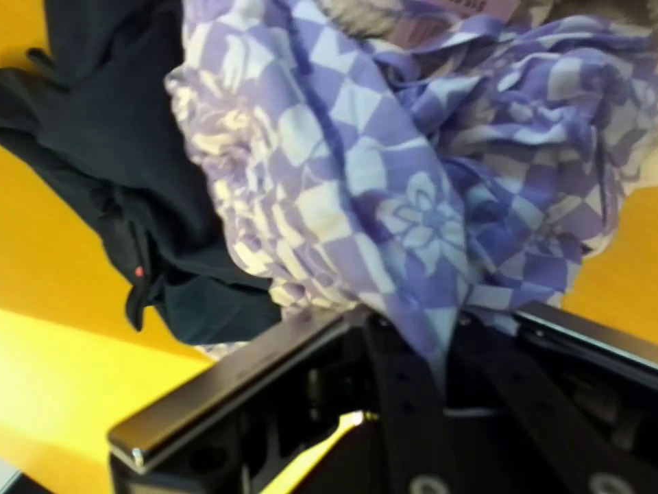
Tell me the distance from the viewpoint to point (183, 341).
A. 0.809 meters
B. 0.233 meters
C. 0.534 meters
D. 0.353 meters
D
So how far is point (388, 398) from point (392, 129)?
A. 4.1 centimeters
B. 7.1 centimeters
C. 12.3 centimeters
B
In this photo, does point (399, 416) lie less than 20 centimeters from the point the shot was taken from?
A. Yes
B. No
A
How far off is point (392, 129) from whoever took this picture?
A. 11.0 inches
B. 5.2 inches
B
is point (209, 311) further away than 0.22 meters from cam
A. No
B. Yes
B
